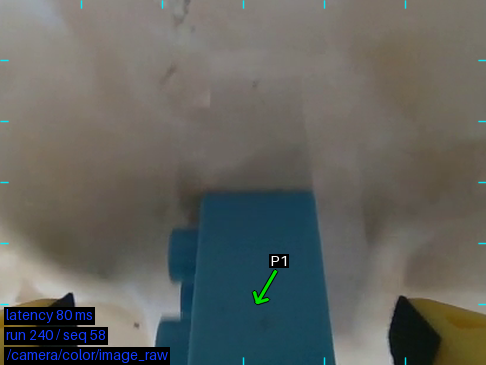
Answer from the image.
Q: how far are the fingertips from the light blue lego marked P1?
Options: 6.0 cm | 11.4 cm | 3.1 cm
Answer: 3.1 cm
